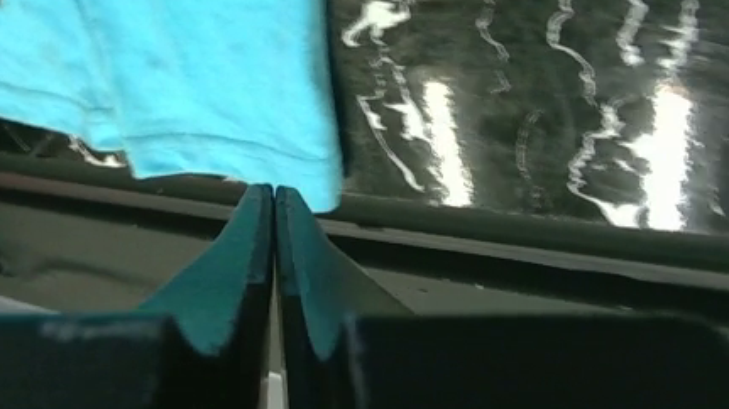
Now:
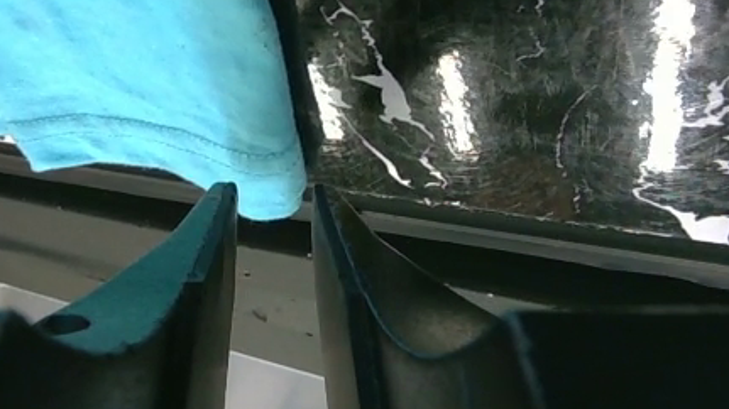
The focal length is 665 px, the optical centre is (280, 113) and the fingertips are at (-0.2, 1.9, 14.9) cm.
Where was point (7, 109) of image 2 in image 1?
[126, 128]
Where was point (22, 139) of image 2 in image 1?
[132, 152]
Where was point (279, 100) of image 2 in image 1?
[330, 121]
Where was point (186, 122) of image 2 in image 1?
[261, 137]
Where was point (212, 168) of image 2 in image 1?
[277, 171]
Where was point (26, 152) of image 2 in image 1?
[132, 163]
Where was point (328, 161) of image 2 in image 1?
[361, 170]
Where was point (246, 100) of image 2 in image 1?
[306, 120]
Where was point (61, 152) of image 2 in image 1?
[160, 164]
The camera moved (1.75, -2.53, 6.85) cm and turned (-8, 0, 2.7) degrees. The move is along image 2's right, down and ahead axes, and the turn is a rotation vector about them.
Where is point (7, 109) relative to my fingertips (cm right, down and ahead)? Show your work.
Match in image 1: (126, 128)
Lens distortion: small
Without the rotation = (126, 128) rotated by (8, 0, -2.7) degrees = (124, 42)
Disparity in x = 124 − 7 = 117 px
Pixels from centre = 124 − 280 = -156 px
Depth = (focal length × move right − pixels from centre × move ahead) / disparity = (665 × 1.75 − (-156) × 6.85) / 117 = (1163.75 − (-1068.6)) / 117 = 2232.35 / 117 = 19.1 cm
Right of the camera = (x − centre x) × depth / focal length = (7 − 280) × 19.1 / 665 = -7.8 cm
Down from the camera = (y − centre y) × depth / focal length = (109 − 113) × 19.1 / 665 = -0.1 cm
Offset = (right, down, depth) − fingertips = (-7.8, -0.1, 19.1) − (-0.2, 1.9, 14.9) = (-7.6, -2.0, 4.2) cm
Would the fingertips close on that exact spot? no
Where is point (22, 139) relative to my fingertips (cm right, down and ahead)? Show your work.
Match in image 1: (132, 152)
Lens distortion: small
Without the rotation = (132, 152) rotated by (8, 0, -2.7) degrees = (132, 66)
Disparity in x = 132 − 22 = 110 px
Pixels from centre = 132 − 280 = -148 px
Depth = (focal length × move right − pixels from centre × move ahead) / disparity = (665 × 1.75 − (-148) × 6.85) / 110 = (1163.75 − (-1013.8)) / 110 = 2177.55 / 110 = 19.8 cm
Right of the camera = (x − centre x) × depth / focal length = (22 − 280) × 19.8 / 665 = -7.7 cm
Down from the camera = (y − centre y) × depth / focal length = (139 − 113) × 19.8 / 665 = 0.8 cm
Offset = (right, down, depth) − fingertips = (-7.7, 0.8, 19.8) − (-0.2, 1.9, 14.9) = (-7.5, -1.1, 4.9) cm
Would the fingertips close on that exact spot? no
